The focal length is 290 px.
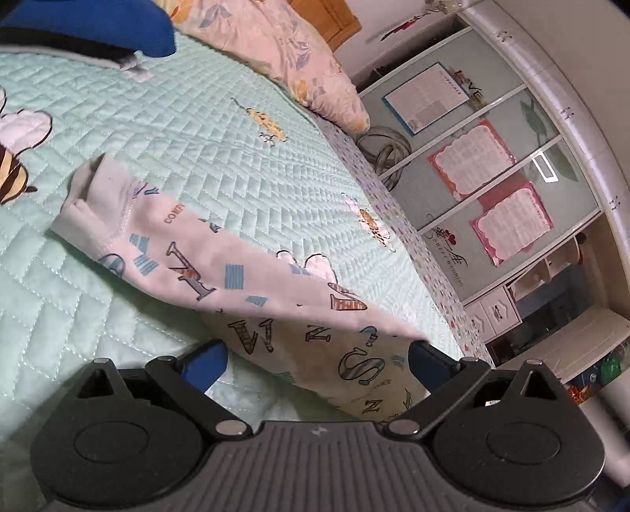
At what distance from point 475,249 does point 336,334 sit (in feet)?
7.742

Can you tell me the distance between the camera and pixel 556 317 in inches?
107.86

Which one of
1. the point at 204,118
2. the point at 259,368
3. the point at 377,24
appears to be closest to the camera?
the point at 259,368

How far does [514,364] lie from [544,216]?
1.803 m

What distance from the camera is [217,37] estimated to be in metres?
0.448

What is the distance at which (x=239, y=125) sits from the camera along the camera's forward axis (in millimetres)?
361

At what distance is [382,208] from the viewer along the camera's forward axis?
933mm

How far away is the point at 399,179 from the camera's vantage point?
2239mm

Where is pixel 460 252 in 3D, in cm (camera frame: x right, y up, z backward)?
(114.8, 16.7, -217.7)

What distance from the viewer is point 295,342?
0.144 meters

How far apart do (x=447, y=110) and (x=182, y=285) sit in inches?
98.90

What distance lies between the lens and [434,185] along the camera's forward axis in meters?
2.150

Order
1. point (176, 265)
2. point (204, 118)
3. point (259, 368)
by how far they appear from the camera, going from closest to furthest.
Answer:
point (176, 265) → point (259, 368) → point (204, 118)

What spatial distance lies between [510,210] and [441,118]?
3.014 ft

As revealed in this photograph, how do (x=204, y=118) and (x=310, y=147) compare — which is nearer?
(x=204, y=118)

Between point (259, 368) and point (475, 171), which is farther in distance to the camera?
point (475, 171)

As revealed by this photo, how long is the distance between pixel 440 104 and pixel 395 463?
8.420 ft

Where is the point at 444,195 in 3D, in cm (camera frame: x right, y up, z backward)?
(100.6, 61.7, -213.9)

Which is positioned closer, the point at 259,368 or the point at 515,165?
the point at 259,368

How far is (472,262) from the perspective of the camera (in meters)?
2.152

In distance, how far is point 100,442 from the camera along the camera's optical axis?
44 millimetres

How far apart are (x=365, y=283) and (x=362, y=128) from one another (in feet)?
4.138

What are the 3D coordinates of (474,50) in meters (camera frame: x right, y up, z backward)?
(1.338, 1.904, -1.698)
